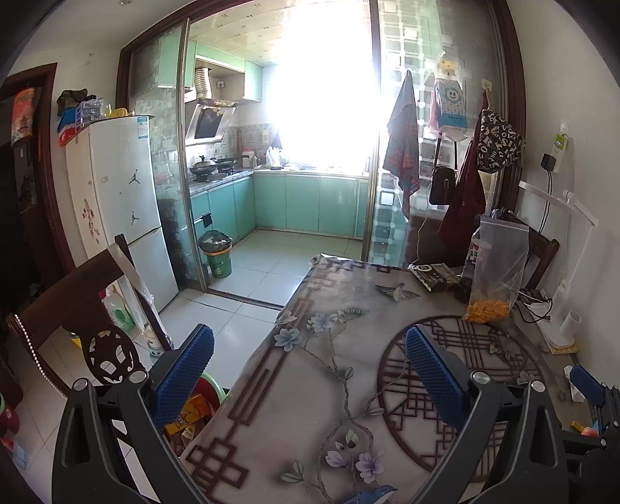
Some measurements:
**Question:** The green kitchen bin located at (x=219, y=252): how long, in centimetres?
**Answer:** ~45.1 centimetres.

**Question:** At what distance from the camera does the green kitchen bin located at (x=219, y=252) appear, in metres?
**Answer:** ~1.924 metres.

